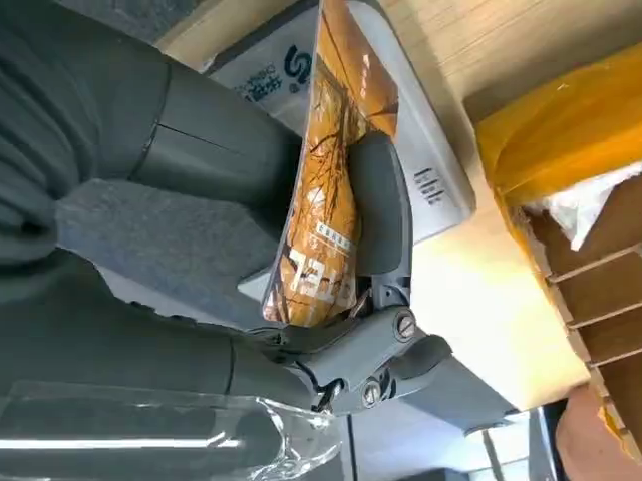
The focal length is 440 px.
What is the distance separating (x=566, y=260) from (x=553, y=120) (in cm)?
5.2

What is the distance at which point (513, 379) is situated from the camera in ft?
1.56

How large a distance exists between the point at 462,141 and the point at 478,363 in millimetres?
300

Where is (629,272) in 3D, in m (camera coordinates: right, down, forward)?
(0.121, 0.012, 0.159)

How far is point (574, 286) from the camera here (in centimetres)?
16.8

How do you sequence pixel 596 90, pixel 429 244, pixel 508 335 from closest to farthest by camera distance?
pixel 596 90 < pixel 429 244 < pixel 508 335

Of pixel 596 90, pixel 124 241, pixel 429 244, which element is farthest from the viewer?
pixel 124 241

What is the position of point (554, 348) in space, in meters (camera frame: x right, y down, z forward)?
(0.236, 0.109, 0.418)

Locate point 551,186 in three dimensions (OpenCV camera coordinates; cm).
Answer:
(8.0, -1.9, 14.4)

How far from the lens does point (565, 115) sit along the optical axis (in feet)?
0.49

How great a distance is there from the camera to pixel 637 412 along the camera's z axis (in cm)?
21.3

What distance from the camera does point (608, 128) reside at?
13.5 cm

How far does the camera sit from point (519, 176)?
0.496ft

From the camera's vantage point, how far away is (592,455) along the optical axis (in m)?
0.46

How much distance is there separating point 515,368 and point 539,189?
0.37 m

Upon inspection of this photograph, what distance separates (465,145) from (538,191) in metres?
0.06

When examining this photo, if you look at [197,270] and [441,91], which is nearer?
[441,91]

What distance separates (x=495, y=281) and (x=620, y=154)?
0.19m

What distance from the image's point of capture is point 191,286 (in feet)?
5.34

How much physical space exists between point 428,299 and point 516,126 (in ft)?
0.61

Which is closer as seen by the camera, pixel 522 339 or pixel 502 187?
pixel 502 187

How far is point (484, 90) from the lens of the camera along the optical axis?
0.584 ft

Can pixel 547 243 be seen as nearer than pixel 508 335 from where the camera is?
Yes
